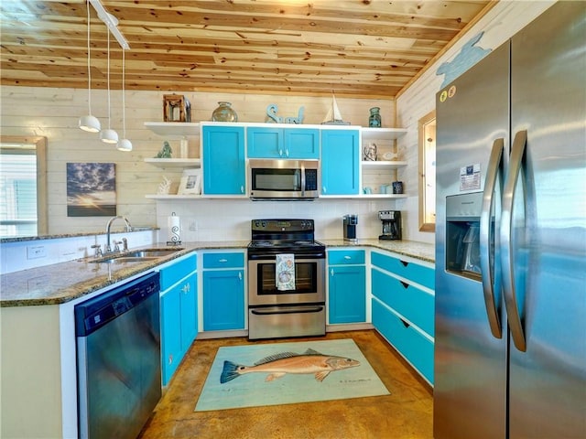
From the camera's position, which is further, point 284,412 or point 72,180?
point 72,180

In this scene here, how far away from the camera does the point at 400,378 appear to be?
1.96 m

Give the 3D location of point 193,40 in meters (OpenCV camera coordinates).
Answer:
(-0.87, -1.57, 2.27)

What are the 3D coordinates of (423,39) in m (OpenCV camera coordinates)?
(1.14, -1.58, 2.27)

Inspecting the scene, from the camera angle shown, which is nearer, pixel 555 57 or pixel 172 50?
pixel 555 57

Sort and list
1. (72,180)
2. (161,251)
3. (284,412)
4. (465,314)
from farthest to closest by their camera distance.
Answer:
1. (72,180)
2. (161,251)
3. (284,412)
4. (465,314)

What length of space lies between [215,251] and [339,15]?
2276mm

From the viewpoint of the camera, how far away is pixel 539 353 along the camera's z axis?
2.71 feet

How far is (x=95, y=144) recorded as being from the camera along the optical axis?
3006 mm

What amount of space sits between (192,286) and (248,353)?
0.79m

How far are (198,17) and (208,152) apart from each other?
1143 mm

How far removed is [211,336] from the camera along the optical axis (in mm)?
2613

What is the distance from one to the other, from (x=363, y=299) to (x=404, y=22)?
2.50m

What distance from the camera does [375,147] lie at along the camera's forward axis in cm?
319

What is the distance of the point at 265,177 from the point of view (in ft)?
9.02

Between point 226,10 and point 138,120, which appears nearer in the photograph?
point 226,10

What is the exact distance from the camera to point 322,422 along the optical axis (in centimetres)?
155

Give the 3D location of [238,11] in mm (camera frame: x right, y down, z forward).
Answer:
(-407, -1558, 1935)

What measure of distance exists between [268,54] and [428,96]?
1.65 metres

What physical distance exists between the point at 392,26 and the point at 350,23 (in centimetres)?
35

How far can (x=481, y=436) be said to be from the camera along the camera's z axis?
1050mm

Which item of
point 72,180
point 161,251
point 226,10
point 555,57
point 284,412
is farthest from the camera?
point 72,180

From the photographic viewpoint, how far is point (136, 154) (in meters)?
3.06
